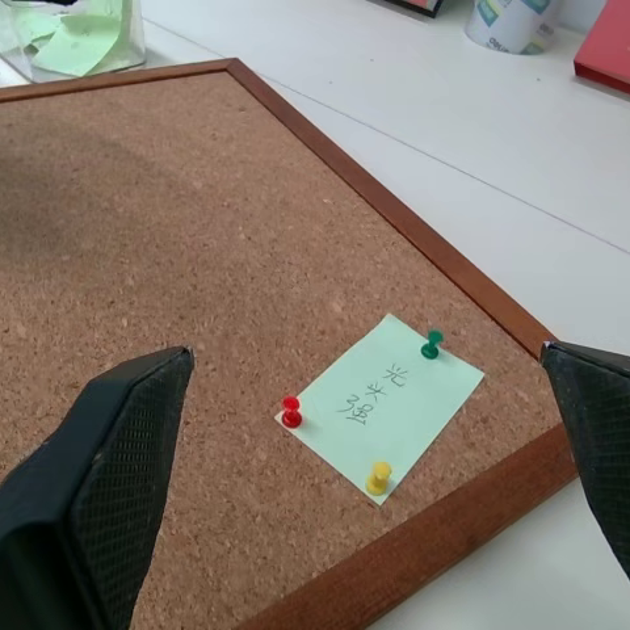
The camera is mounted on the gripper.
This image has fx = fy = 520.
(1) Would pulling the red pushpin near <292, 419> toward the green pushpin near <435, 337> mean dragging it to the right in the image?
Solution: yes
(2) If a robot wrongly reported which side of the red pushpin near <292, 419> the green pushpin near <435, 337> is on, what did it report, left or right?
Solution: left
